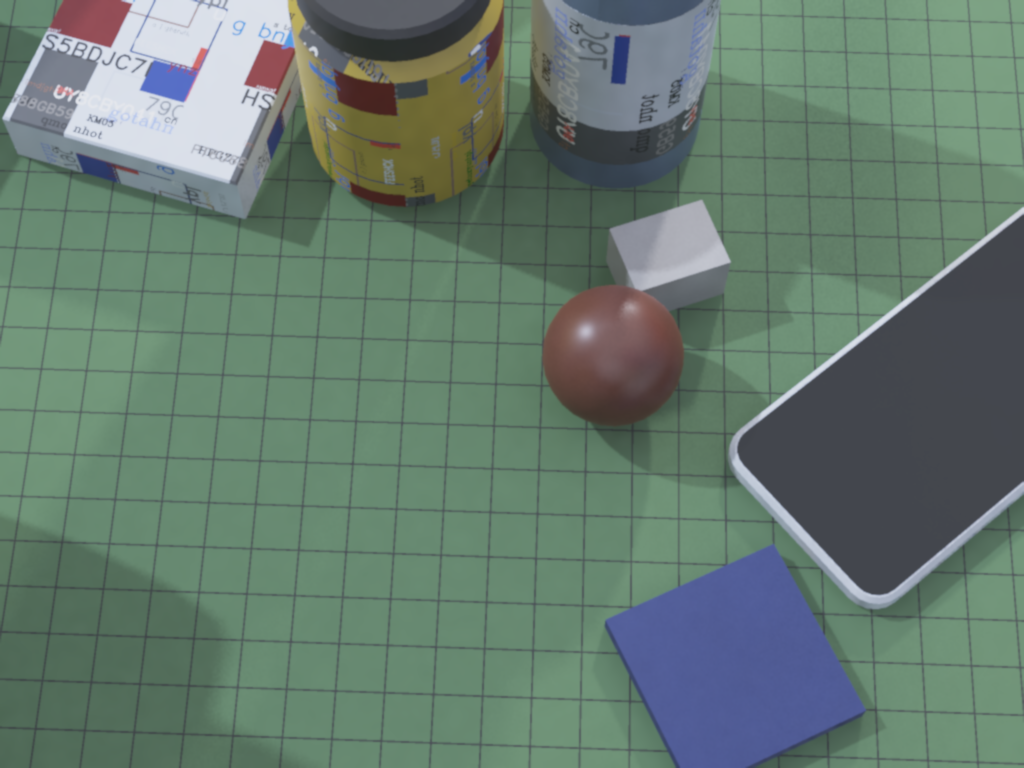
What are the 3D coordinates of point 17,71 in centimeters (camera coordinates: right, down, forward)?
(-16.7, -10.6, 64.3)

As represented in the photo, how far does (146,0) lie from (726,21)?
19.6cm

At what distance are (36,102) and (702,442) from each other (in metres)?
0.239

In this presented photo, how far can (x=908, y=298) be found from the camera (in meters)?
0.600

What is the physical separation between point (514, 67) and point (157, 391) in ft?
0.540

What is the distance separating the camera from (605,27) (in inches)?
21.42

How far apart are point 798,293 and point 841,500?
75 mm

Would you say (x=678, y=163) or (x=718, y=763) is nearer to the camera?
(x=718, y=763)

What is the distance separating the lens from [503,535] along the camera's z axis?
0.574 metres

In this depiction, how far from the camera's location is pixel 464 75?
559mm

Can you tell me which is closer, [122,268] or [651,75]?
[651,75]

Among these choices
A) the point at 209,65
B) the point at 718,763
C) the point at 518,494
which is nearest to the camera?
the point at 718,763

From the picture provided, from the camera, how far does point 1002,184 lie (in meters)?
0.625

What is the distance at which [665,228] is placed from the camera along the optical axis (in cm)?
59.4

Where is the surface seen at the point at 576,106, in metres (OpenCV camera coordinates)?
(0.020, -0.086, 0.587)

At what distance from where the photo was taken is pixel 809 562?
1.871 feet

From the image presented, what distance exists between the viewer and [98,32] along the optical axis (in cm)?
62.2

